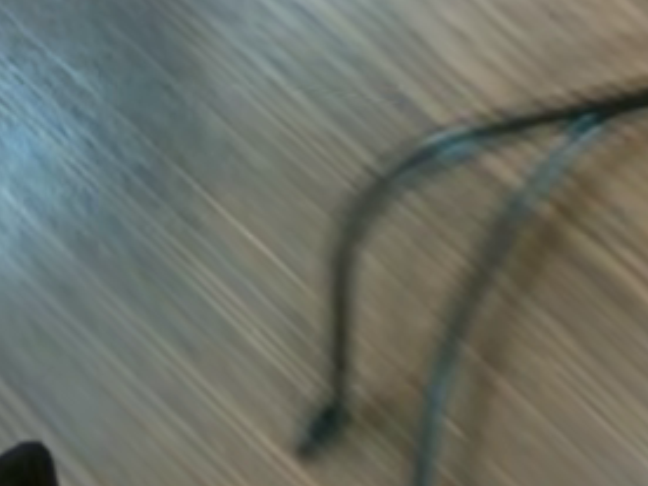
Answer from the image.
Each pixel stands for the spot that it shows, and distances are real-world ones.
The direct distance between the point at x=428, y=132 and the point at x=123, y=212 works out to 73 millimeters.
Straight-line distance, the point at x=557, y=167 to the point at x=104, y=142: 101 millimeters.
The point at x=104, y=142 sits 177 millimeters from the camera.
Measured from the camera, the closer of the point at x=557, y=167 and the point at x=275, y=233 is the point at x=557, y=167.
